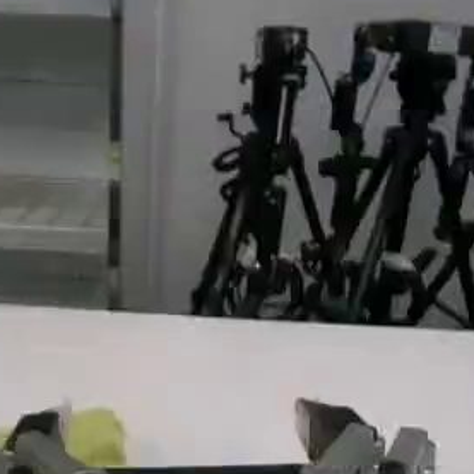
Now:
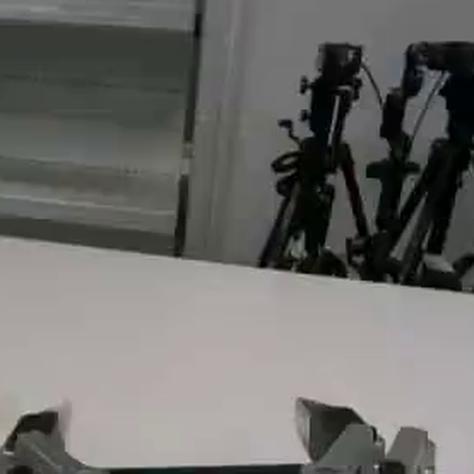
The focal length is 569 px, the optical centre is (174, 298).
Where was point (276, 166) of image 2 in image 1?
[217, 165]
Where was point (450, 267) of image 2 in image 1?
[410, 265]
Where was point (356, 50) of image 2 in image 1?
[301, 33]
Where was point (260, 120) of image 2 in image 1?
[195, 112]
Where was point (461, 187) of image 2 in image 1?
[418, 179]
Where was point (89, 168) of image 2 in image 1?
[9, 177]
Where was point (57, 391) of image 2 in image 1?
out of view
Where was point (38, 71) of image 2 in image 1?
out of view
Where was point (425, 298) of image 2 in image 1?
[419, 344]
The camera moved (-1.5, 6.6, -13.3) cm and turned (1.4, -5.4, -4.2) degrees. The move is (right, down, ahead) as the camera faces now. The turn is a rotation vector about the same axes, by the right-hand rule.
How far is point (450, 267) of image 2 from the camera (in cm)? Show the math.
In image 1: (410, 265)
Lens distortion: small
Corrected for the turn = (410, 265) rotated by (-1.4, 5.4, 4.2) degrees = (477, 298)
Parallax in y = 298 - 267 = 31 px
Pixels from centre = 298 - 298 = 0 px
Depth = (focal length × move down - pixels from centre × move ahead) / parallax = (569 × 6.6 - 0 × (-13.3)) / 31 = (3755.4 - 0) / 31 = 3755.4 / 31 = 121.1 cm
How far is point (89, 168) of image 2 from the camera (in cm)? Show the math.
In image 1: (9, 177)
Lens distortion: small
Corrected for the turn = (9, 177) rotated by (-1.4, 5.4, 4.2) degrees = (75, 184)
Parallax in y = 184 - 168 = 16 px
Pixels from centre = 184 - 298 = -114 px
Depth = (focal length × move down - pixels from centre × move ahead) / parallax = (569 × 6.6 - (-114) × (-13.3)) / 16 = (3755.4 - 1516.2) / 16 = 2239.2 / 16 = 139.9 cm
